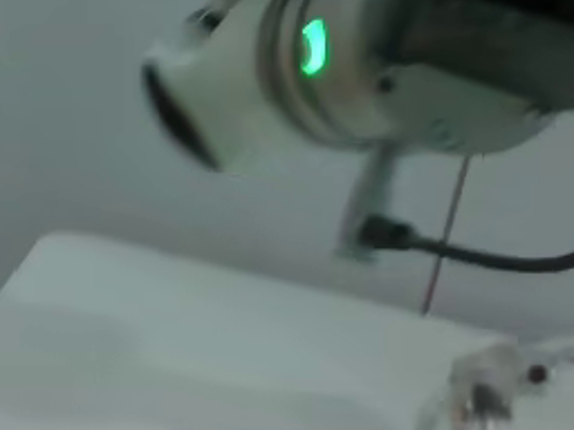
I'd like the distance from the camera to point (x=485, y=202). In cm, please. Point (x=485, y=202) is at a depth of 76.2 centimetres.
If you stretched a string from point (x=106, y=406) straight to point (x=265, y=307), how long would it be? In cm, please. The Euclidean distance from point (x=106, y=406) to point (x=265, y=307) measures 17.1 centimetres.
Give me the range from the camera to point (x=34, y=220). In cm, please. Relative to the camera, point (x=34, y=220) sits at a depth of 77.8 centimetres.
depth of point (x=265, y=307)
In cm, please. Point (x=265, y=307) is at a depth of 71.6 centimetres.
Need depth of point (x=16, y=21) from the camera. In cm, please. The distance between the lens and point (x=16, y=21) is 74.1 centimetres.
